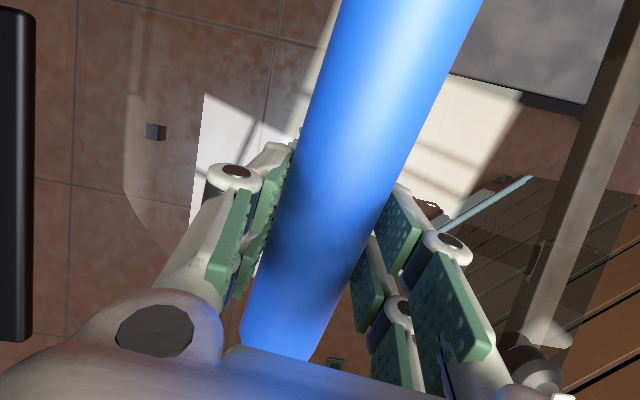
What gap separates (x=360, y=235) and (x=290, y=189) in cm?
3.3

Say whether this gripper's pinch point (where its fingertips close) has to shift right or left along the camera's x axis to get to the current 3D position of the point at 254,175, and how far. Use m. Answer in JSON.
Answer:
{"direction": "left", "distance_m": 0.021}

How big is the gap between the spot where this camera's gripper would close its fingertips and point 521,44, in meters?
0.261

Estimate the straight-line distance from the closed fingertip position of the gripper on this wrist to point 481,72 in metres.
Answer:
0.229

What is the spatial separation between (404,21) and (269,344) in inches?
5.44

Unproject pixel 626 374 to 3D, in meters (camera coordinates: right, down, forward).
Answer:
(0.399, 0.227, 0.383)

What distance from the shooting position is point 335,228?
110 millimetres

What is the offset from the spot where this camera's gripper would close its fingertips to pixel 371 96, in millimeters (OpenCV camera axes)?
(15, -44, -37)

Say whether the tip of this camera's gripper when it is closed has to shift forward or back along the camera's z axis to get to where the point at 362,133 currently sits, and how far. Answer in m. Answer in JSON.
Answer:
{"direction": "back", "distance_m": 0.033}

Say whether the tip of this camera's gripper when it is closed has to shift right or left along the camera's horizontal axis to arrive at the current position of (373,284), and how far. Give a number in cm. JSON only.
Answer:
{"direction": "right", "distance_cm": 2.0}

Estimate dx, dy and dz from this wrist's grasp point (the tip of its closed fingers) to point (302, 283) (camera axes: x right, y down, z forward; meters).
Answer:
(-0.008, 0.022, -0.007)

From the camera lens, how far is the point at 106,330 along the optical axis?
0.034 m

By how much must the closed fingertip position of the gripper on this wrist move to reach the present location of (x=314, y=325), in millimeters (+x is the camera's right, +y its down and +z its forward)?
(-3, 45, 6)

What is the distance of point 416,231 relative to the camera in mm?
96

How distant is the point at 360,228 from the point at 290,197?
30 mm

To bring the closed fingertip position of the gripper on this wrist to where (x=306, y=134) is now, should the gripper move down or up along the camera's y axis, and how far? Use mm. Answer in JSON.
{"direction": "up", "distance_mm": 36}

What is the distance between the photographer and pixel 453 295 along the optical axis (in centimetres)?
6.9

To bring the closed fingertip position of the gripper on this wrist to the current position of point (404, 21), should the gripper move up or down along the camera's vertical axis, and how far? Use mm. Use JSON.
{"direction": "up", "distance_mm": 63}

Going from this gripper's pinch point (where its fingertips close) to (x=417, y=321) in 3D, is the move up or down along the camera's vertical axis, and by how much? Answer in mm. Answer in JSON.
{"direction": "down", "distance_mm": 21}

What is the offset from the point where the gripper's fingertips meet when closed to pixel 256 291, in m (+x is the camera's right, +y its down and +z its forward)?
(-0.031, 0.031, 0.009)
